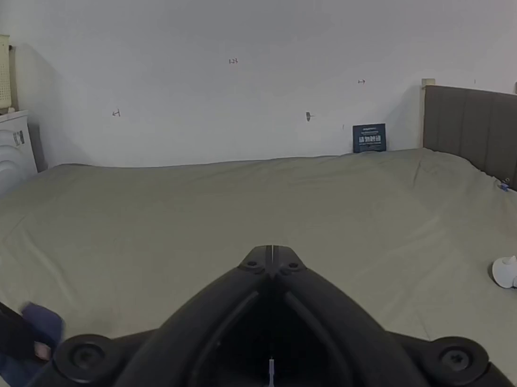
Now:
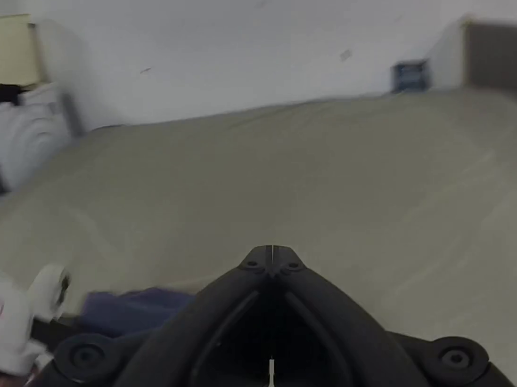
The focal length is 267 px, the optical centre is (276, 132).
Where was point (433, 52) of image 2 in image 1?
[393, 115]
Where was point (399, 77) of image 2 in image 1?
[359, 139]
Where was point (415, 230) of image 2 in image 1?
[362, 289]
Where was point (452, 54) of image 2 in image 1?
[410, 117]
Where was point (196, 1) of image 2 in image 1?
[170, 52]
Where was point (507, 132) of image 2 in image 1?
[457, 194]
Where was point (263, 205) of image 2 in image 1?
[221, 262]
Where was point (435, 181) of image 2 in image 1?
[383, 244]
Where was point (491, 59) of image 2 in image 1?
[447, 123]
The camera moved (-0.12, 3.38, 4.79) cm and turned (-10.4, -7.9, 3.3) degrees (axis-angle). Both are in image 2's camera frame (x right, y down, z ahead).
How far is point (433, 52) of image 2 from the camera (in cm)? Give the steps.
In image 1: (393, 115)
Lens distortion: too large to triangulate
Depth ≈ 109.1 cm
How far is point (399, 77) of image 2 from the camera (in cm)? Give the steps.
In image 1: (359, 139)
Lens distortion: too large to triangulate
Depth ≈ 115.2 cm
